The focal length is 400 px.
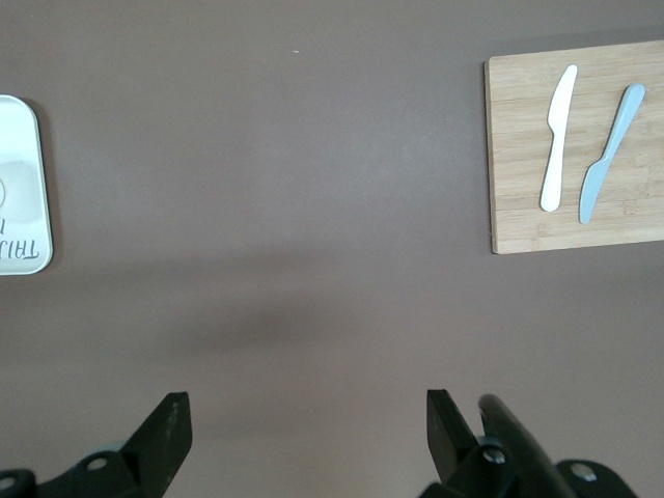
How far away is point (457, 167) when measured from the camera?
0.501m

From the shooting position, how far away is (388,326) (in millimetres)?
527

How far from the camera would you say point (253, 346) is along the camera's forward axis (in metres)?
0.530

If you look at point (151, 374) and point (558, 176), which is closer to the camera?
point (558, 176)

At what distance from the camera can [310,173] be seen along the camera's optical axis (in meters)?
0.502

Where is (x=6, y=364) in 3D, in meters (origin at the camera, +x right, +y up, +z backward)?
(-0.440, -0.153, -0.534)

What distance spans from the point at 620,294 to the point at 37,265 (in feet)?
2.491

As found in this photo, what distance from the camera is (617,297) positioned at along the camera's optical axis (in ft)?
1.713

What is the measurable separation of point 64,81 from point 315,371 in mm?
481

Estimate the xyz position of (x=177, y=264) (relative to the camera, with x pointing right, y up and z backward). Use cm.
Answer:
(-20.2, -1.7, -51.6)

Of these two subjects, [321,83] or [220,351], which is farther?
[220,351]

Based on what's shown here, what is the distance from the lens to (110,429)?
0.545 metres

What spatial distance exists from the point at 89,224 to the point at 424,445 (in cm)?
53.2

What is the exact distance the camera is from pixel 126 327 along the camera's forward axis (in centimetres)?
52.7

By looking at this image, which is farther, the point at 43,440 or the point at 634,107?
the point at 43,440

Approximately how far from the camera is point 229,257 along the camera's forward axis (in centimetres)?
51.5

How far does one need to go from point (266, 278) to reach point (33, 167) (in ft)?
1.054
